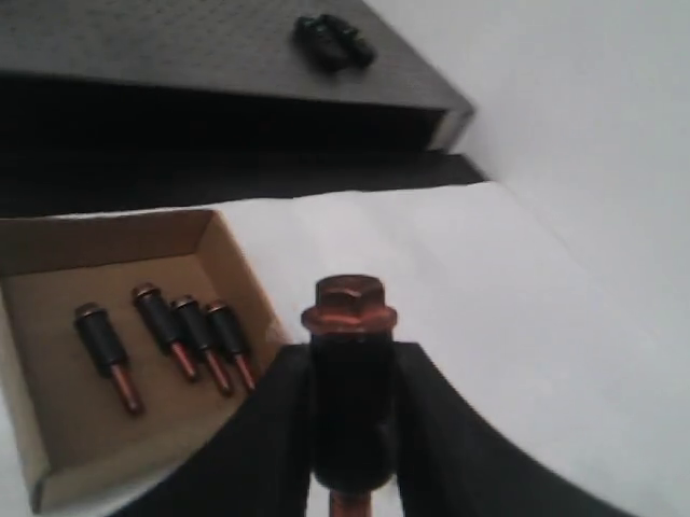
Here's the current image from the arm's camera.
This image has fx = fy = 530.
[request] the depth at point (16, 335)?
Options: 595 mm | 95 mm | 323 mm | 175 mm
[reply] 323 mm
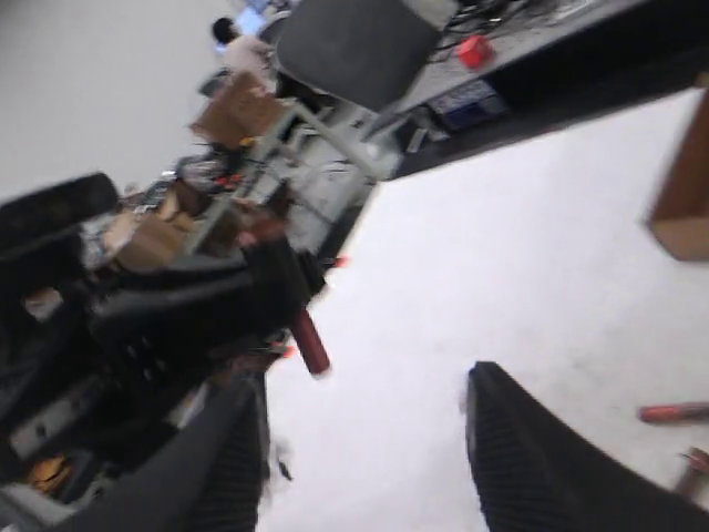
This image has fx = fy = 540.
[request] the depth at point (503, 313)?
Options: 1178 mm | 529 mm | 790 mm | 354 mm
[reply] 529 mm
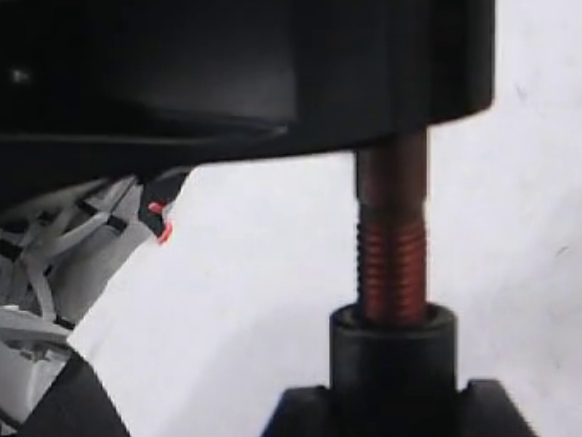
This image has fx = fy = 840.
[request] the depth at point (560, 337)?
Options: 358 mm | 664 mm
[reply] 358 mm
